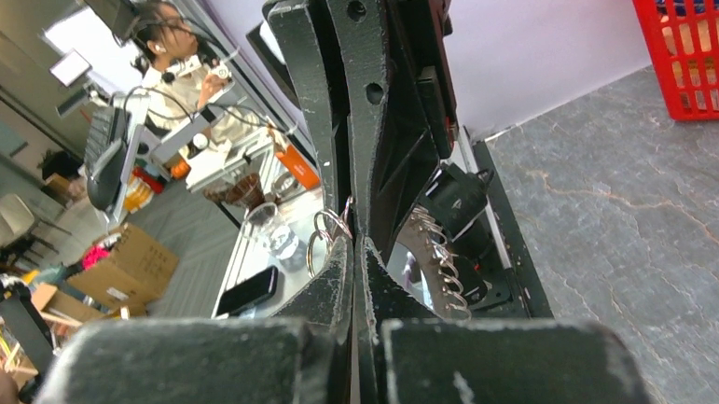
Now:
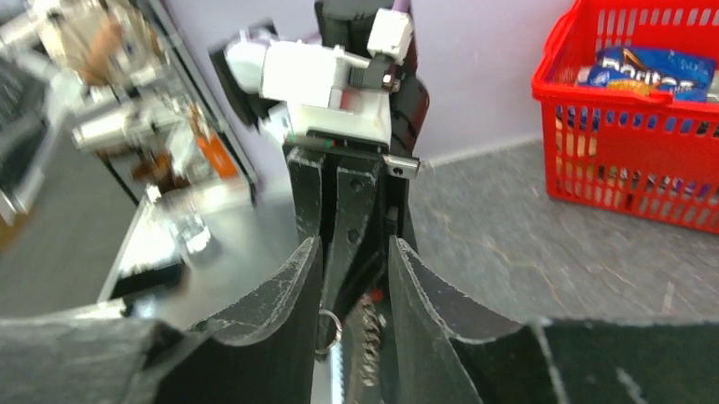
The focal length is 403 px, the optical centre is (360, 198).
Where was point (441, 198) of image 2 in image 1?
[534, 155]
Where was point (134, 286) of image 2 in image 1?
[237, 301]
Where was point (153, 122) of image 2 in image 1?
[245, 154]
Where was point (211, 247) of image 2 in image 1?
[299, 251]
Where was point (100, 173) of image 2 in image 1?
[221, 217]
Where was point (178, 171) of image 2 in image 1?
[267, 188]
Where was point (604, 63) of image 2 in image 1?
out of view
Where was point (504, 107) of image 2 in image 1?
[595, 40]
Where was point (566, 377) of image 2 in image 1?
on the gripper
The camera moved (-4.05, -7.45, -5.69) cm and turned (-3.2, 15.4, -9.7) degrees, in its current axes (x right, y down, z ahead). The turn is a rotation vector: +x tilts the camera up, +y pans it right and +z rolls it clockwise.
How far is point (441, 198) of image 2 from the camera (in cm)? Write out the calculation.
Same point in image 1: (534, 155)
Lens distortion: small
Corrected for the turn = (534, 155) rotated by (3.2, -15.4, 9.7) degrees = (423, 155)
Parallax in y = 155 - 198 = -43 px
Pixels from centre = 155 - 198 = -43 px
Depth = (focal length * move down - pixels from centre * move ahead) / parallax = (403 * (-7.45) - (-43) * (-5.69)) / (-43) = (-3002.35 - 244.67) / (-43) = -3247.02 / (-43) = 75.5 cm
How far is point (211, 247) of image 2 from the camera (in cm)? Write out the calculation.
Same point in image 1: (299, 251)
Lens distortion: small
Corrected for the turn = (299, 251) rotated by (3.2, -15.4, 9.7) degrees = (175, 210)
Parallax in y = 210 - 247 = -37 px
Pixels from centre = 210 - 198 = 12 px
Depth = (focal length * move down - pixels from centre * move ahead) / parallax = (403 * (-7.45) - 12 * (-5.69)) / (-37) = (-3002.35 - (-68.28)) / (-37) = -2934.07 / (-37) = 79.3 cm
